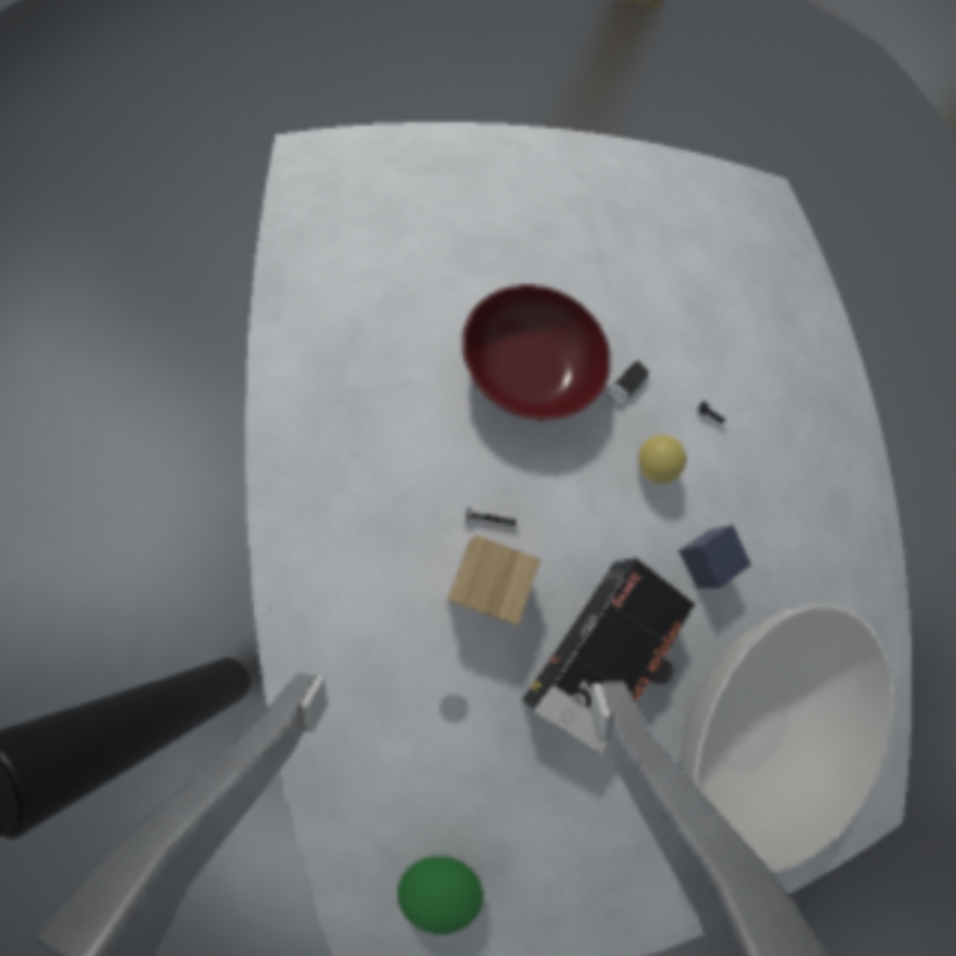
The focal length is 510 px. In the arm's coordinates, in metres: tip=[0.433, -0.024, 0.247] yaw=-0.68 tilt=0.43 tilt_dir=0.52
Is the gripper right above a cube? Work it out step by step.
Cube: pixel (494, 581)
Spot straight below the gripper: (430, 635)
Offset right in the picture: about 0.034 m
Offset up in the picture: about 0.035 m
Picture right, in the arm's axes = (cos(yaw), sin(yaw)) = (cos(-0.68), sin(-0.68)) = (0.778, -0.629)
Picture up, in the arm's axes = (-sin(yaw), cos(yaw)) = (0.629, 0.778)
Move = offset right * picture right + offset up * picture up = 0.034 * (0.778, -0.629) + 0.035 * (0.629, 0.778) = (0.048, 0.006) m
New position = tip + move = (0.433, -0.024) + (0.048, 0.006) = (0.481, -0.018) m
Length of the move = sqrt(0.048^2 + 0.006^2) = 0.048 m
Lined up (within 0.02 m)? 0.048 >= 0.02, so no
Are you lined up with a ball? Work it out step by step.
Ball: pixel (440, 894)
Spot straight below the gripper: (430, 635)
Offset right in the picture: about 0.004 m
Offset up in the picture: about -0.159 m
Picture right, in the arm's axes = (cos(yaw), sin(yaw)) = (cos(-0.68), sin(-0.68)) = (0.778, -0.629)
Picture up, in the arm's axes = (-sin(yaw), cos(yaw)) = (0.629, 0.778)
Move = offset right * picture right + offset up * picture up = 0.004 * (0.778, -0.629) + (-0.159) * (0.629, 0.778) = (-0.097, -0.126) m
New position = tip + move = (0.433, -0.024) + (-0.097, -0.126) = (0.336, -0.150) m
Length of the move = sqrt((-0.097)^2 + (-0.126)^2) = 0.159 m
Lined up (within 0.02 m)? 0.159 >= 0.02, so no
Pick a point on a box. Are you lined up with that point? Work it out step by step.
Box: pixel (610, 646)
Spot straight below the gripper: (430, 635)
Offset right in the picture: about 0.108 m
Offset up in the picture: about -0.004 m
Picture right, in the arm's axes = (cos(yaw), sin(yaw)) = (cos(-0.68), sin(-0.68)) = (0.778, -0.629)
Picture up, in the arm's axes = (-sin(yaw), cos(yaw)) = (0.629, 0.778)
Move = offset right * picture right + offset up * picture up = 0.108 * (0.778, -0.629) + (-0.004) * (0.629, 0.778) = (0.082, -0.071) m
New position = tip + move = (0.433, -0.024) + (0.082, -0.071) = (0.515, -0.095) m
Length of the move = sqrt(0.082^2 + (-0.071)^2) = 0.108 m
Lined up (within 0.02 m)? 0.108 >= 0.02, so no
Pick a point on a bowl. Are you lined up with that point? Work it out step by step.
Bowl: pixel (536, 351)
Spot straight below the gripper: (430, 635)
Offset right in the picture: about 0.068 m
Offset up in the picture: about 0.202 m
Picture right, in the arm's axes = (cos(yaw), sin(yaw)) = (cos(-0.68), sin(-0.68)) = (0.778, -0.629)
Picture up, in the arm's axes = (-sin(yaw), cos(yaw)) = (0.629, 0.778)
Move = offset right * picture right + offset up * picture up = 0.068 * (0.778, -0.629) + 0.202 * (0.629, 0.778) = (0.180, 0.114) m
New position = tip + move = (0.433, -0.024) + (0.180, 0.114) = (0.613, 0.090) m
Length of the move = sqrt(0.180^2 + 0.114^2) = 0.213 m
Lined up (within 0.02 m)? 0.213 >= 0.02, so no
